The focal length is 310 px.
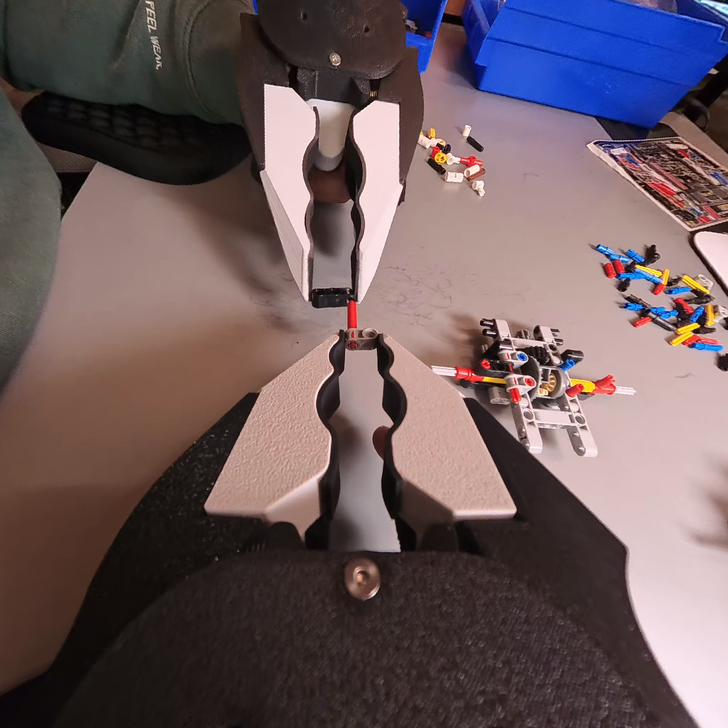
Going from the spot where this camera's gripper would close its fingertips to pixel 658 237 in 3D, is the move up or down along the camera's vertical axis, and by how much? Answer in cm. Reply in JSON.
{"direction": "up", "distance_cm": 11.3}

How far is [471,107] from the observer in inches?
15.43

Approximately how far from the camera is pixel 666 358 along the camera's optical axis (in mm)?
228

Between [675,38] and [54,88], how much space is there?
632mm

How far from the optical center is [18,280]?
0.16m

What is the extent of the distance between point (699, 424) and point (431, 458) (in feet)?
0.80

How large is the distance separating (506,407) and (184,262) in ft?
0.76

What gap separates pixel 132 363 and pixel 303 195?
0.13 m

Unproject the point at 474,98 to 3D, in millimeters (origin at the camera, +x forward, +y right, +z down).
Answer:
(407, 147, -353)

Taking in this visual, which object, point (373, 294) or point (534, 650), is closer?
point (534, 650)

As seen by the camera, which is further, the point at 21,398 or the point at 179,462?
the point at 21,398

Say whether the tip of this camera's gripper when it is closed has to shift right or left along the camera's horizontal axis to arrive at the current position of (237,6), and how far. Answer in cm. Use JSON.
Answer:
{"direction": "left", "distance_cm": 8.7}

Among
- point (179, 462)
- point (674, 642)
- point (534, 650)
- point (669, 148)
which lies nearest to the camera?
point (534, 650)

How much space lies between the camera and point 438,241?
255 mm

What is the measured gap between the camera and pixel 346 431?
0.17 metres

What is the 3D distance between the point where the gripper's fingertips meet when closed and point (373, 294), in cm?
7.4

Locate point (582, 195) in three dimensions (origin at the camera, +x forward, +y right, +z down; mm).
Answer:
(326, 233, -180)

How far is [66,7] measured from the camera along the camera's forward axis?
20.1 centimetres

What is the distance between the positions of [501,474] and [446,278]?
0.629 feet

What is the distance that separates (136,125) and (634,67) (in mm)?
565

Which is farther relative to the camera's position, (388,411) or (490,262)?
(490,262)

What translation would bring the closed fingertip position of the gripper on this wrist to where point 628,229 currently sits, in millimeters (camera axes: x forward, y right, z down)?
(154, 265, -121)

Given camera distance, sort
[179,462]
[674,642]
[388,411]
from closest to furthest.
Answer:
1. [179,462]
2. [388,411]
3. [674,642]

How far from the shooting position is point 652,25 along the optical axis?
0.35 meters

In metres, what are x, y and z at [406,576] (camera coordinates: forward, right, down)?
(0.050, 0.007, 0.035)

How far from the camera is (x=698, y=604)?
150 millimetres

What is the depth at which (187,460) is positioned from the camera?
0.240 feet
